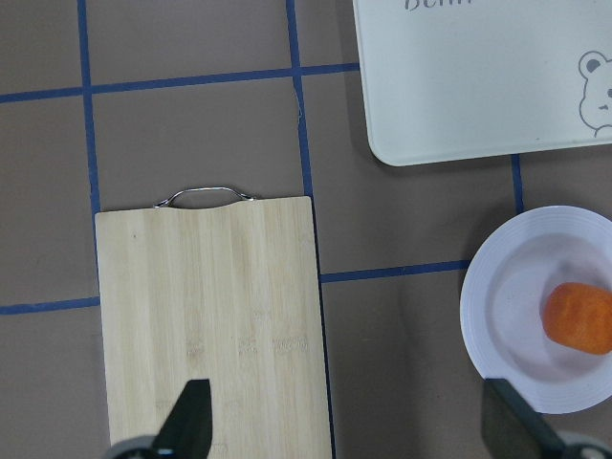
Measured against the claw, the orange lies right.
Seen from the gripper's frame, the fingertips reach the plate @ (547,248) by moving 25.0 centimeters right, 0.1 centimeters up and 33.5 centimeters forward.
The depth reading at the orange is 45.2 centimeters.
